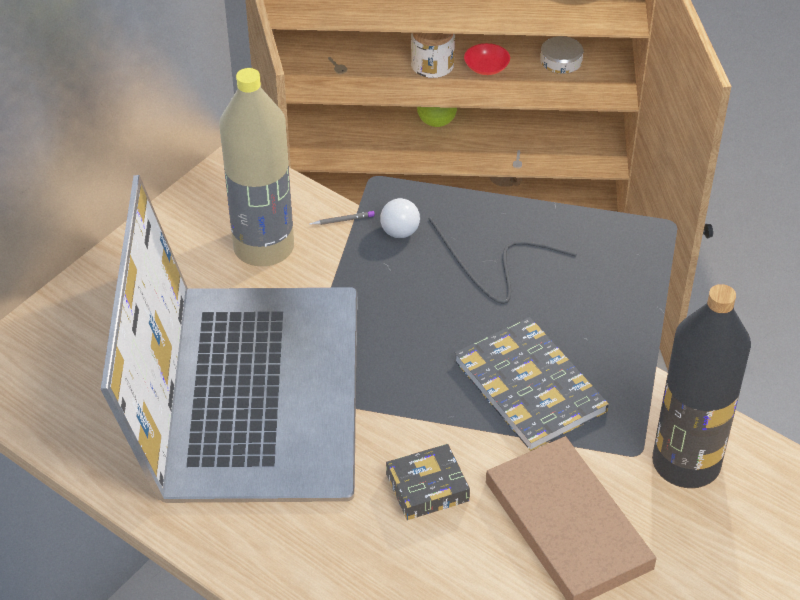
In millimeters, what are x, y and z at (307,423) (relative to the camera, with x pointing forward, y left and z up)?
(2050, 119, -159)

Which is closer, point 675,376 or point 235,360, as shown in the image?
point 675,376

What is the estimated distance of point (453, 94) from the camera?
315.3cm

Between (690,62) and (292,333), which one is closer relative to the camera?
(292,333)

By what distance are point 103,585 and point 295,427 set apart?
0.88 m

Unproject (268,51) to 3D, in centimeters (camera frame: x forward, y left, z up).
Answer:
(268.2, 22.2, 41.9)

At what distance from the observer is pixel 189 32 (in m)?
2.24

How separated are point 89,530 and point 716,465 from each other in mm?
1137

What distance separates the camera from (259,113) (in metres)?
2.08

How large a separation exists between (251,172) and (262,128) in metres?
0.07

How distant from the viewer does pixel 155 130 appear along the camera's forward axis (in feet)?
7.47

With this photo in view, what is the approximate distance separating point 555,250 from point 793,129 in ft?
5.10

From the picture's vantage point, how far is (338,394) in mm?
2082

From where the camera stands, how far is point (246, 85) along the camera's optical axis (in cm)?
205.2

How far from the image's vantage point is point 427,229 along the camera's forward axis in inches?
90.82

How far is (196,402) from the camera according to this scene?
2.07 meters

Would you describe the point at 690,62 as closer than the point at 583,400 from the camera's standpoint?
No
